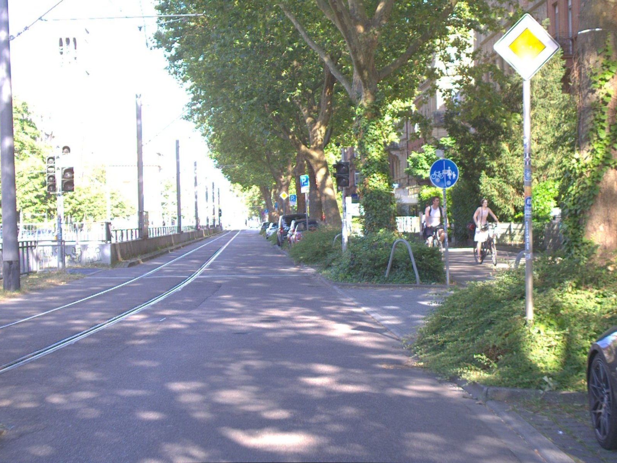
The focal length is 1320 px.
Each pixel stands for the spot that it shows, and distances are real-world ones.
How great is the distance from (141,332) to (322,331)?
8.39ft

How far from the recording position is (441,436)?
946 centimetres

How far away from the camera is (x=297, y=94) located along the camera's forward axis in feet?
149

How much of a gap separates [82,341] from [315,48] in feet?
93.0

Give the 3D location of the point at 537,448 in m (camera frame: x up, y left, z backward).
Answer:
(-1.44, -1.54, -8.89)

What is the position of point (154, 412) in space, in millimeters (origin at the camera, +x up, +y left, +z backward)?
(-1481, 1271, -10876)

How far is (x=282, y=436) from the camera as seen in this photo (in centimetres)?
950

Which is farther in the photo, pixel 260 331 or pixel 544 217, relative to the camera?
pixel 544 217

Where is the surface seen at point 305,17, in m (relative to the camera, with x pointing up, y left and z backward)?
(6.24, 0.08, -38.73)

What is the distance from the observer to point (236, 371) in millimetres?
13729

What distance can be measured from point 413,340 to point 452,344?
3.73 metres

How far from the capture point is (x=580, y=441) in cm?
929

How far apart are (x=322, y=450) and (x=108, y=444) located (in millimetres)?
1547

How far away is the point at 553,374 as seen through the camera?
35.2 feet

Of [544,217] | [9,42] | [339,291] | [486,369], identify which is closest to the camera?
[486,369]

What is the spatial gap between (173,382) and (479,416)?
3519mm

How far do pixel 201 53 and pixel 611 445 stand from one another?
149 feet

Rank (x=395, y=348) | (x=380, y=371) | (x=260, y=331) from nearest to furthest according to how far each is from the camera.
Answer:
1. (x=380, y=371)
2. (x=395, y=348)
3. (x=260, y=331)

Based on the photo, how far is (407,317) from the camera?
67.8 ft

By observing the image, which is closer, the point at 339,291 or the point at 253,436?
the point at 253,436

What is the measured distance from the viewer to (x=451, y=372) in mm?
12581

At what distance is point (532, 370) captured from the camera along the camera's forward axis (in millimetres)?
10923

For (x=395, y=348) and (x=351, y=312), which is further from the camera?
(x=351, y=312)
